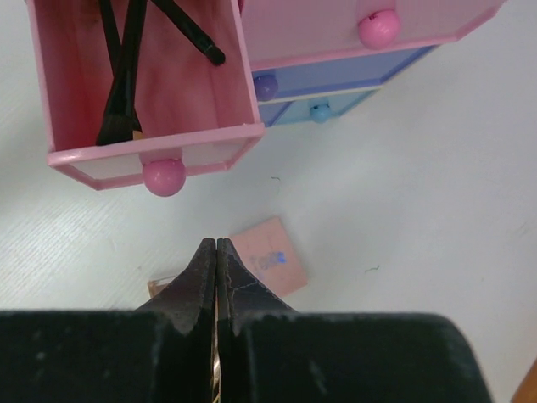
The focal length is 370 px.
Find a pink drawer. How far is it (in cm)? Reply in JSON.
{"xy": [198, 110], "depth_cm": 16.9}
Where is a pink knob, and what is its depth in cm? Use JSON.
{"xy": [379, 27], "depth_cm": 17.3}
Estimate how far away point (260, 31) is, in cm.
17.4
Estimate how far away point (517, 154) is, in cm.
40.3
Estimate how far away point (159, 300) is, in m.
0.08
